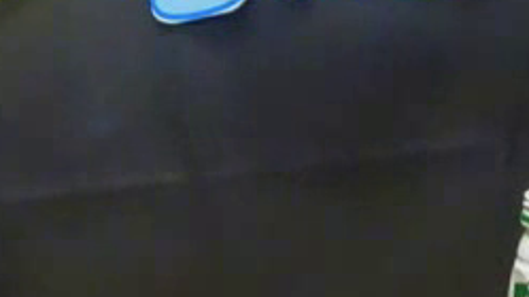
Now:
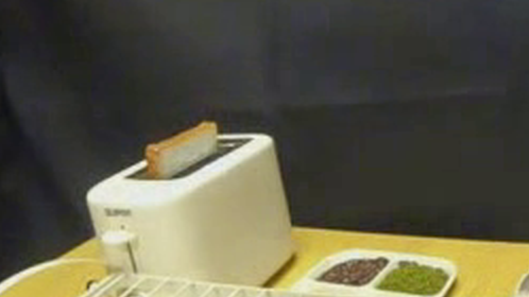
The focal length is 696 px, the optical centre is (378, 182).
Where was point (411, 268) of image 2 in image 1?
out of view
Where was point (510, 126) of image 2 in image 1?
[187, 212]
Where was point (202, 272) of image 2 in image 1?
out of view
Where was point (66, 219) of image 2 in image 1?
out of view
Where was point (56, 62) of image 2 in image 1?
out of view
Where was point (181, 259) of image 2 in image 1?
out of view
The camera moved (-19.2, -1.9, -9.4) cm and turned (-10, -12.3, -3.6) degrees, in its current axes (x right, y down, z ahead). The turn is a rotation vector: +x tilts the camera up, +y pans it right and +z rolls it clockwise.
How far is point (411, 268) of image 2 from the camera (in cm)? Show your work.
Same point in image 1: out of view, so can't triangulate
Depth ≈ 73.6 cm
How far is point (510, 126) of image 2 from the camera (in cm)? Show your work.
Same point in image 1: (187, 212)
Lens distortion: too large to triangulate
Depth ≈ 78.7 cm
